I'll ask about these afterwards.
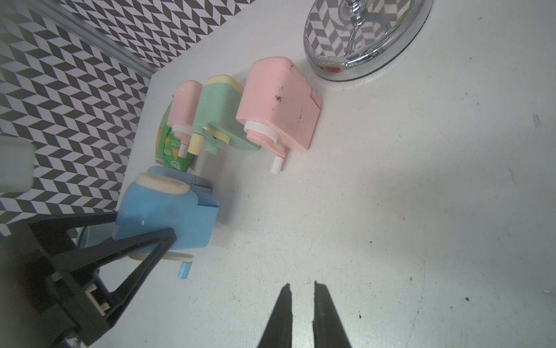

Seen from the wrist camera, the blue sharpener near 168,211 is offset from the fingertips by 131 millimetres left.
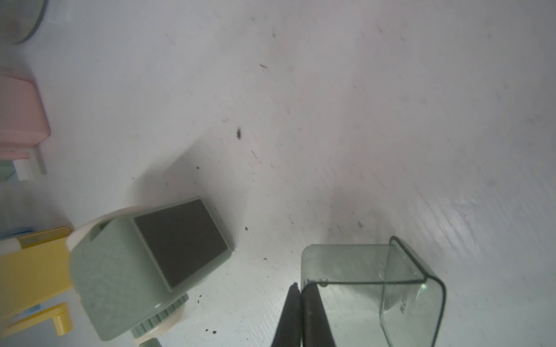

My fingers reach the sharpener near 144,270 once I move 76 millimetres left, 5 millimetres up and 5 millimetres forward.
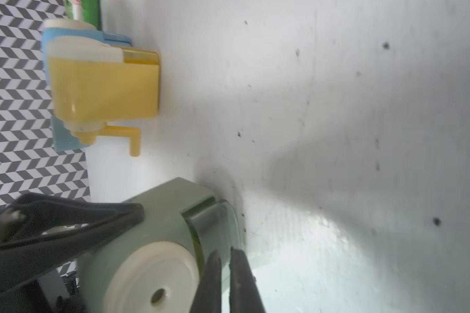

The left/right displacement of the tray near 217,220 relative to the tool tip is 2 millimetres right.
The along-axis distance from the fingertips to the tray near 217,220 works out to 36 millimetres.
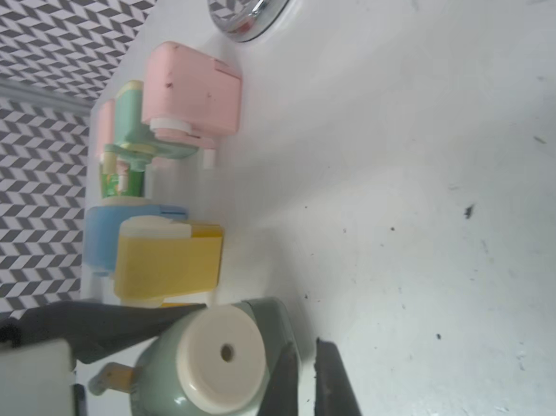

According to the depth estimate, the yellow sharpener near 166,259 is 269 millimetres from the camera.
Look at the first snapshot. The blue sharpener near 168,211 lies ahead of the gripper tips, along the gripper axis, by 107 millimetres.
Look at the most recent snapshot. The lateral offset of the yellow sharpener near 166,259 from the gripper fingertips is 100 millimetres left.
